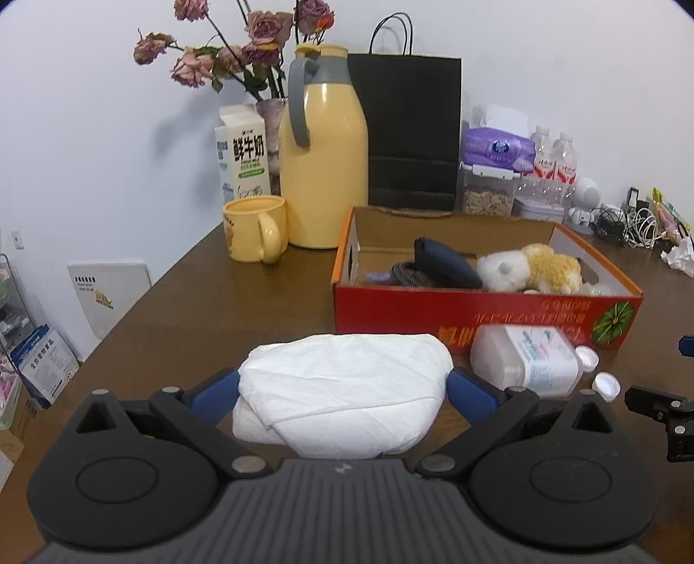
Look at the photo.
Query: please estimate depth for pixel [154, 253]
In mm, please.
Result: Approx. 818 millimeters.
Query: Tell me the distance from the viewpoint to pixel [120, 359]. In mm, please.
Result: Approx. 274 millimeters.
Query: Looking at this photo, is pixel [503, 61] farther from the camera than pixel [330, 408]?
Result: Yes.
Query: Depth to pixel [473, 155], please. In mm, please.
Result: Approx. 520 millimeters.
